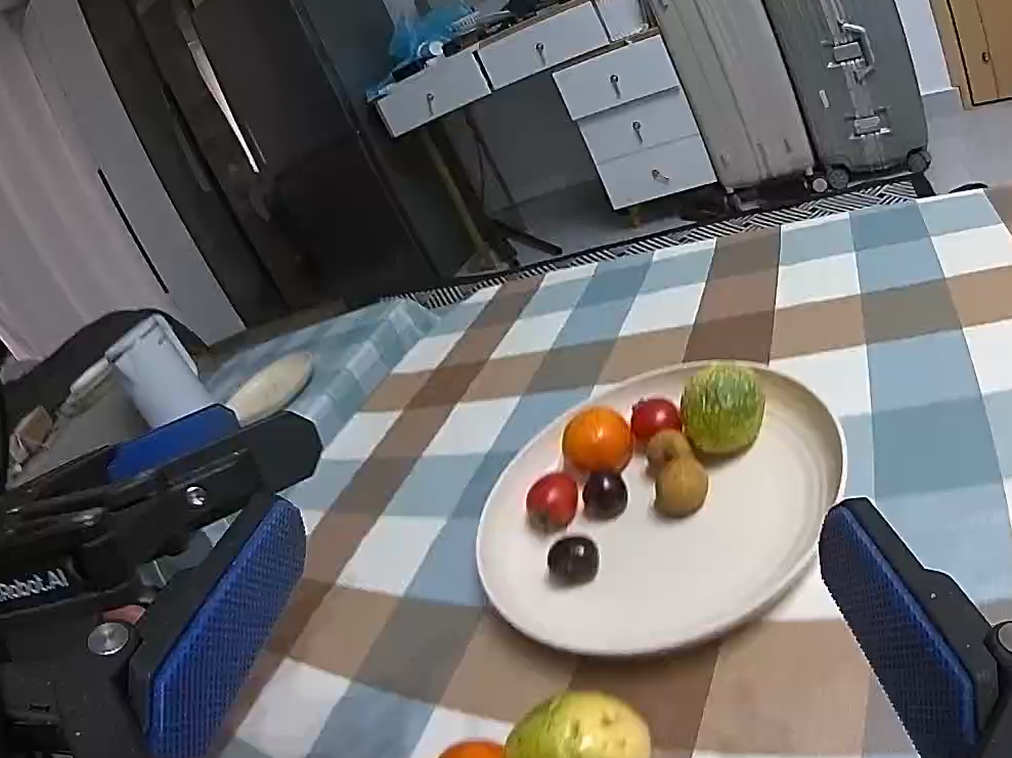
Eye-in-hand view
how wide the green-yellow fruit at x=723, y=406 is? about 4.4 centimeters
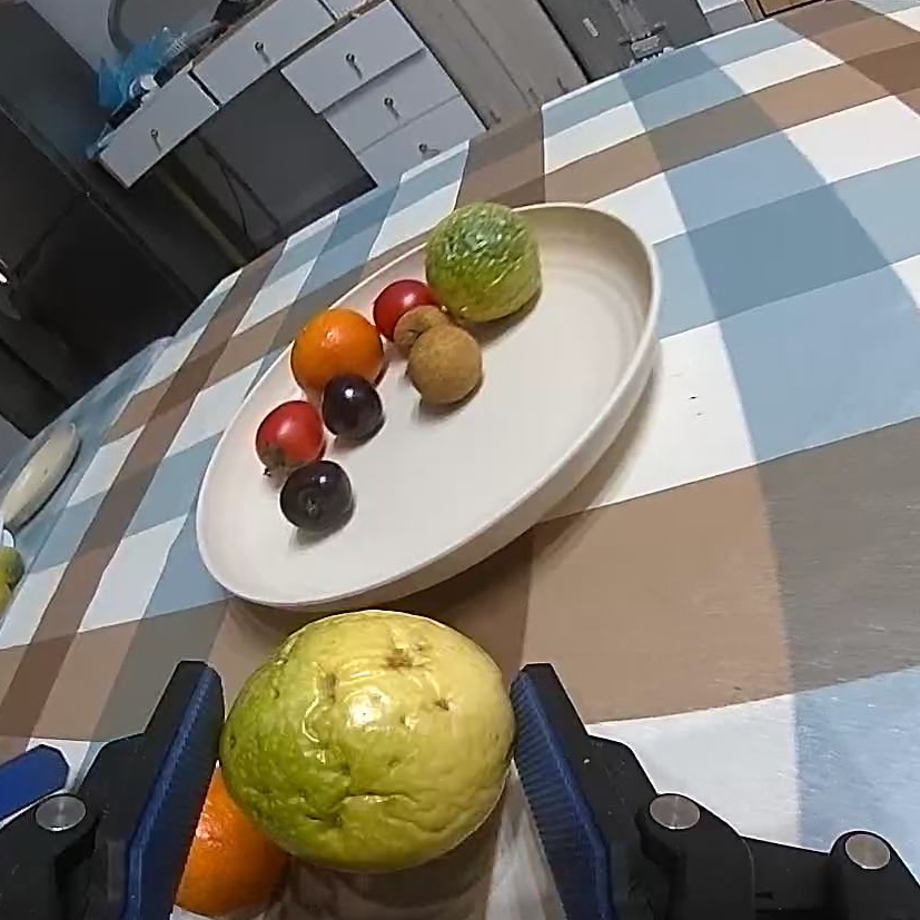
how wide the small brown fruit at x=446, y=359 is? about 2.7 centimeters
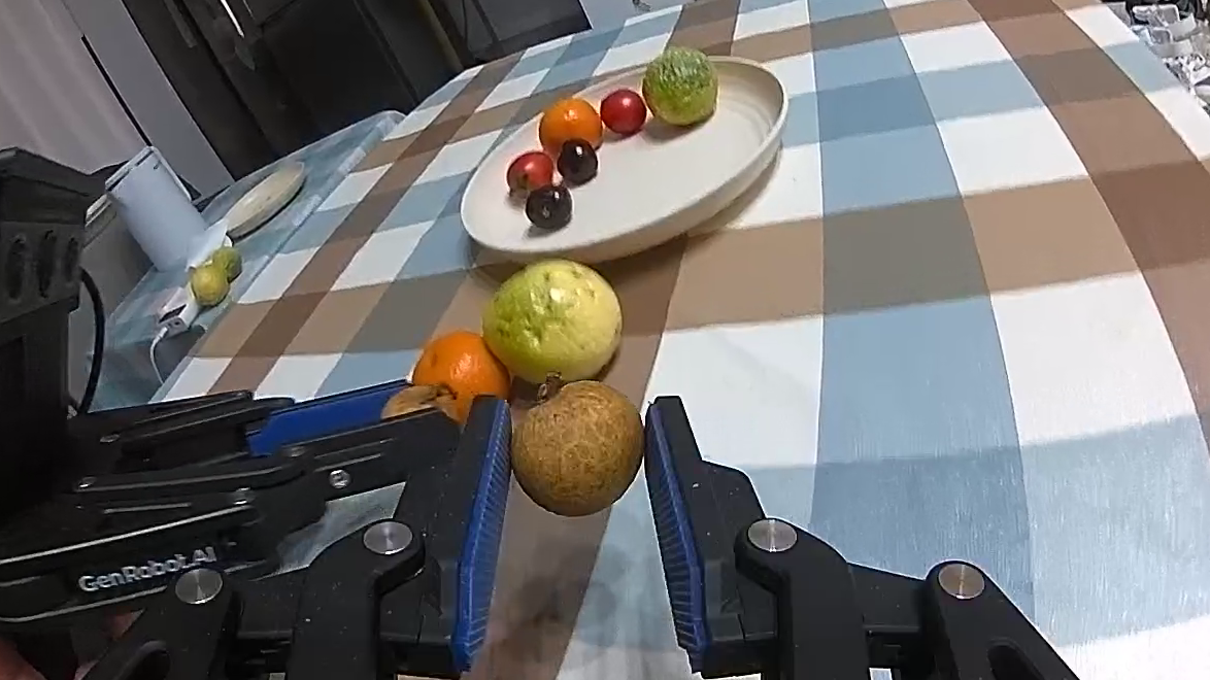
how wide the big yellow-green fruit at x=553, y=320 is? about 4.9 centimeters
